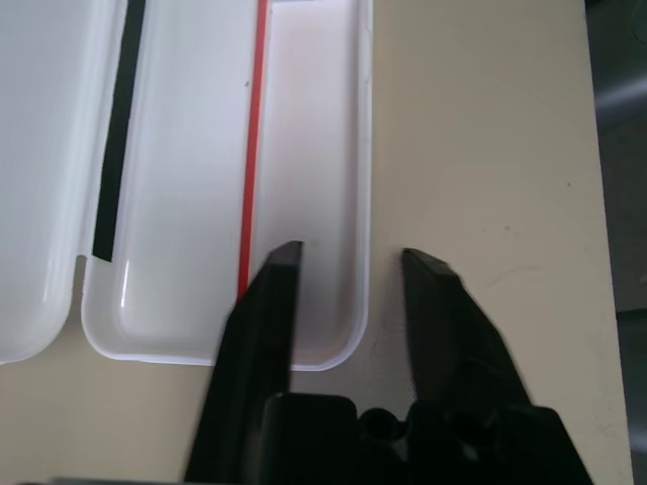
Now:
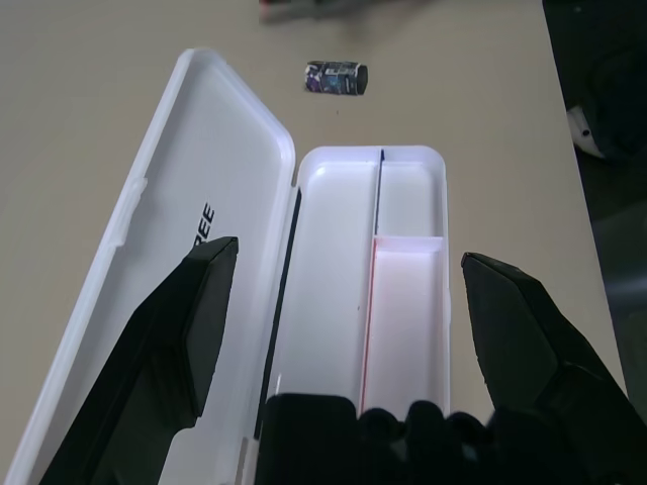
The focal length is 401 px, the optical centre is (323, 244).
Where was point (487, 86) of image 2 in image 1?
out of view
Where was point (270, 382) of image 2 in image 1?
[126, 187]
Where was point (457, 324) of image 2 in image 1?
[382, 92]
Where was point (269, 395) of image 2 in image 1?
[125, 203]
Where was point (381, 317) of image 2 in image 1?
[277, 90]
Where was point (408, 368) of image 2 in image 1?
[314, 151]
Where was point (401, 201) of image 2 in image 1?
out of view
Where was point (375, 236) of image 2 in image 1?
out of view
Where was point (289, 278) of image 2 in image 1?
[147, 48]
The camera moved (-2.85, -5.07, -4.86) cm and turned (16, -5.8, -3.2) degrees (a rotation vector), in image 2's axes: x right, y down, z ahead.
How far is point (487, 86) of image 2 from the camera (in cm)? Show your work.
Same point in image 1: out of view, so can't triangulate
Depth: about 26.2 cm
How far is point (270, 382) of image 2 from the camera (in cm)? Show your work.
Same point in image 1: (126, 187)
Lens distortion: small
Corrected for the turn = (126, 187) rotated by (-16, 5.8, 3.2) degrees = (175, 290)
Shift in x = 175 - 270 = -95 px
Pixels from centre = 175 - 323 = -148 px
Depth = (focal length * move right - pixels from centre * move ahead) / shift = (401 * (-2.85) - (-148) * (-4.86)) / (-95) = (-1142.85 - 719.28) / (-95) = -1862.13 / (-95) = 19.6 cm
